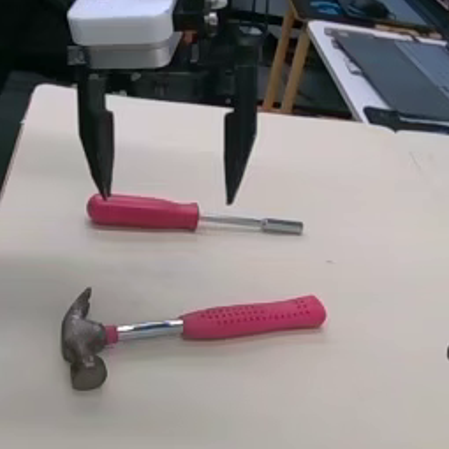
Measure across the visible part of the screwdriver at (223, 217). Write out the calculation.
Real size ~ 17.4 cm
Opposite edges: (86, 208), (299, 222)
Apparent size = sqrt((299 - 86)**2 + (222 - 208)**2) = 213 px
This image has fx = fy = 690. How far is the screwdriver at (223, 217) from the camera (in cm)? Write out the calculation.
Depth = focal length * real size / apparent size = 690 * 17.4 / 213 = 56.4 cm
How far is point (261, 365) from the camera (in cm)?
43.7
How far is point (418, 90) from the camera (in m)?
1.10
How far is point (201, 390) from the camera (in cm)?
41.3
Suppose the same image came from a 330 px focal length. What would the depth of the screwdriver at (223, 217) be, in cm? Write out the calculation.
Depth = focal length * real size / apparent size = 330 * 17.4 / 213 = 27.0 cm
